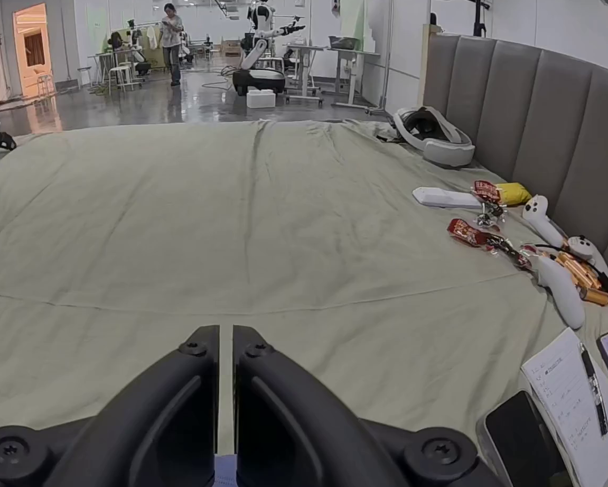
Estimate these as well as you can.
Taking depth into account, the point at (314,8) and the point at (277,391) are 6.18 m apart.
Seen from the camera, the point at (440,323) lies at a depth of 0.33 m.
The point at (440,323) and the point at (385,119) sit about 3.29 m from each other.
